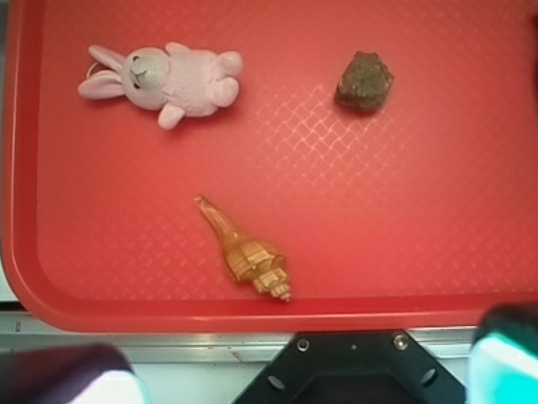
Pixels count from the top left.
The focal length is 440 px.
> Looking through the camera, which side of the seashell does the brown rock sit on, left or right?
right
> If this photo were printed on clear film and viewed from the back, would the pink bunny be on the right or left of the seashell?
right
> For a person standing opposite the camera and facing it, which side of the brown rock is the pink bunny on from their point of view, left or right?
right
